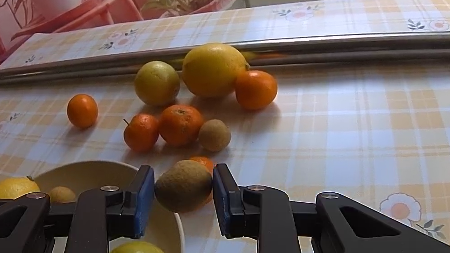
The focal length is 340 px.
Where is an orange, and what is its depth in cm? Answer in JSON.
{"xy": [255, 87], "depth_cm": 29.2}
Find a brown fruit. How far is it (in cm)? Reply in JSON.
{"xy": [182, 189], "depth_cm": 13.7}
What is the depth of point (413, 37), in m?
0.270
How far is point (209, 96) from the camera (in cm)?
32.5
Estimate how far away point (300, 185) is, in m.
0.229
